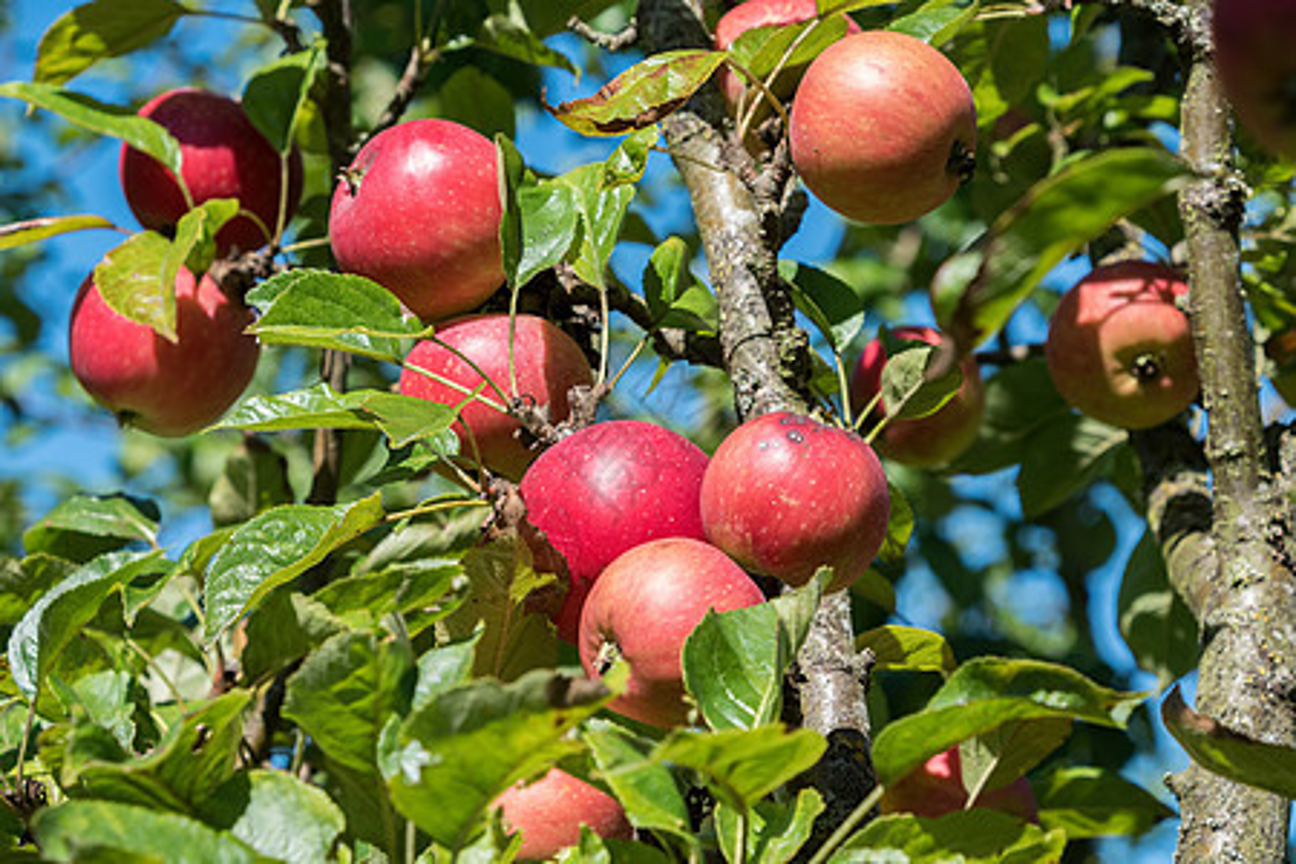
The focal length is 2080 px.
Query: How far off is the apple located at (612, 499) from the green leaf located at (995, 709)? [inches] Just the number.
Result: 8.5
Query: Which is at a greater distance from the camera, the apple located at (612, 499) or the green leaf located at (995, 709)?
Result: apple
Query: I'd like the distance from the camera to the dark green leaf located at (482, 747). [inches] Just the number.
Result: 24.0
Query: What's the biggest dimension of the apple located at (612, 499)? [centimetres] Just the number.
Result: 8.9
